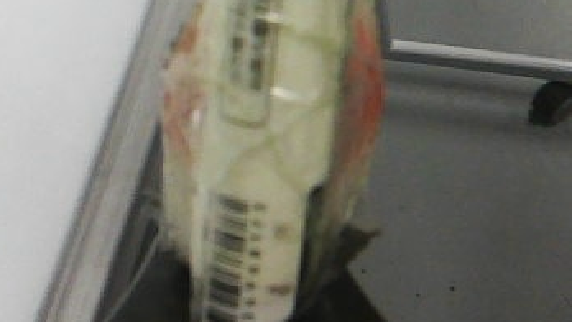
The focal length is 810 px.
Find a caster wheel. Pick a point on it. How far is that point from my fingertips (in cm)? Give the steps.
Where the fingertips would meet: pixel (241, 294), depth ≈ 11.6 cm
Caster wheel: pixel (556, 101), depth ≈ 113.2 cm
Ahead = object depth − fingertip depth = 113.2 − 11.6 = 101.6 cm
Right of the fingertips ≈ 43.4 cm
Down from the fingertips ≈ 1.8 cm
Total distance = √(ahead² + right² + down²) = √(101.6² + 43.4² + 1.8²) = 110.5 cm
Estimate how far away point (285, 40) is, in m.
0.083
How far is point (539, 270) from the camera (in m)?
1.058
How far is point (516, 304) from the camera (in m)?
1.041
